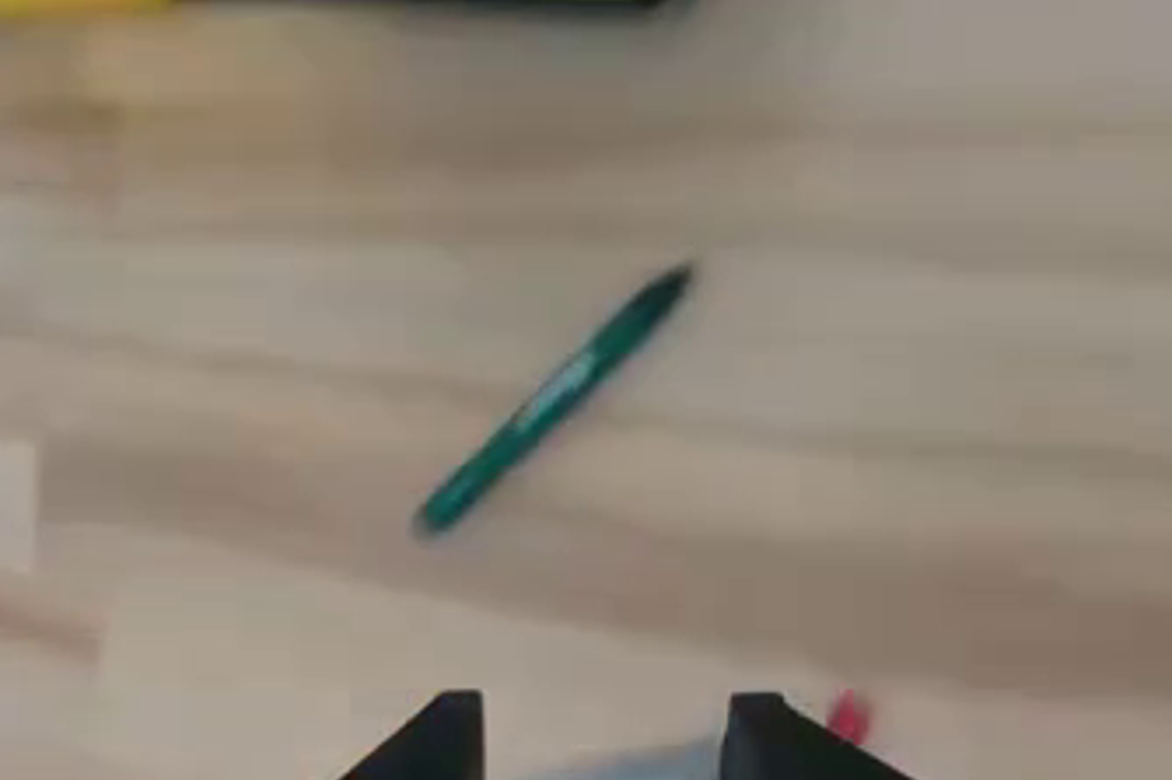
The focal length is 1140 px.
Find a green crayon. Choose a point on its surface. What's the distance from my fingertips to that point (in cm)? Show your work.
Where the fingertips would meet: pixel (617, 737), depth ~ 10.9 cm
Green crayon: pixel (561, 403), depth ~ 26.1 cm
Forward = object depth - fingertip depth = 26.1 - 10.9 = 15.2 cm
Right of the fingertips ~ 0.2 cm
Down from the fingertips ~ -5.1 cm
Distance = sqrt(forward**2 + right**2 + down**2) = sqrt(15.2**2 + 0.2**2 + (-5.1)**2) = 16.0 cm
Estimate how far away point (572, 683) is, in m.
0.27
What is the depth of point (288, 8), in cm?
28.0
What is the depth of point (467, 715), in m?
0.10
